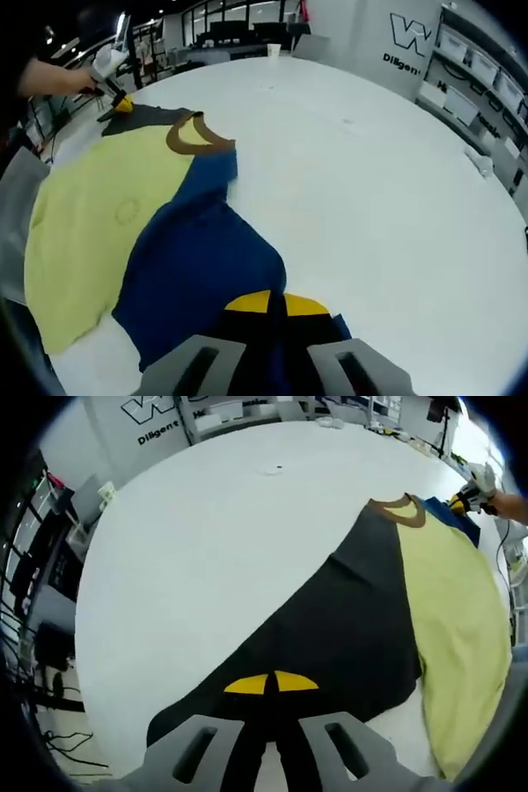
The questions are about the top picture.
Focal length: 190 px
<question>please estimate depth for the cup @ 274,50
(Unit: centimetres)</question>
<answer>roughly 74.3 centimetres</answer>
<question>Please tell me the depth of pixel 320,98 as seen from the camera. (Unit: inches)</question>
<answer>roughly 14.0 inches</answer>
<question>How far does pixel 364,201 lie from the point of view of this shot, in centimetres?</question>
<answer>roughly 17.3 centimetres</answer>
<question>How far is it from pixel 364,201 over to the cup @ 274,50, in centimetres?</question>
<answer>roughly 96.0 centimetres</answer>
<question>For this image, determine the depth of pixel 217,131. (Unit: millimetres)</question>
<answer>roughly 249 millimetres</answer>
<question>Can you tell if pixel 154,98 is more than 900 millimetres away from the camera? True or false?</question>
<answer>false</answer>
